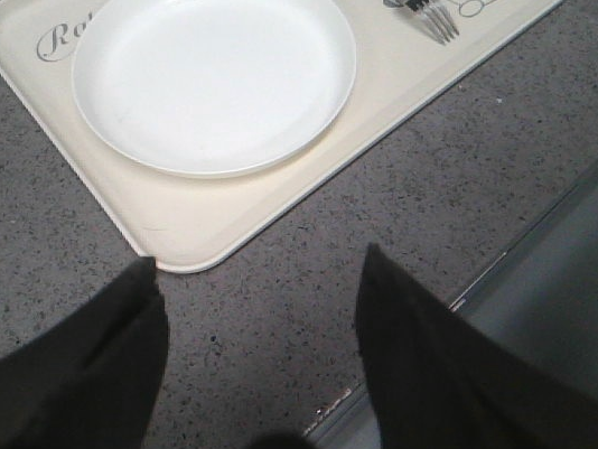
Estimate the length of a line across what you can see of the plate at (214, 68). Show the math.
Actual size: about 18.3 cm
Edge pixels: (72, 69), (355, 69)
Size in pixels = 355 - 72 = 283 px
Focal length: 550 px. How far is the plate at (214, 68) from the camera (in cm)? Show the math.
Depth = focal length * actual size / size in pixels = 550 * 18.3 / 283 = 35.6 cm
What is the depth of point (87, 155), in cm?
33.9
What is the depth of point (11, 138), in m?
0.352
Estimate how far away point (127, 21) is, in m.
0.391
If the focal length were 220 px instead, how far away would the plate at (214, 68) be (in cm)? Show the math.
Depth = focal length * actual size / size in pixels = 220 * 18.3 / 283 = 14.2 cm
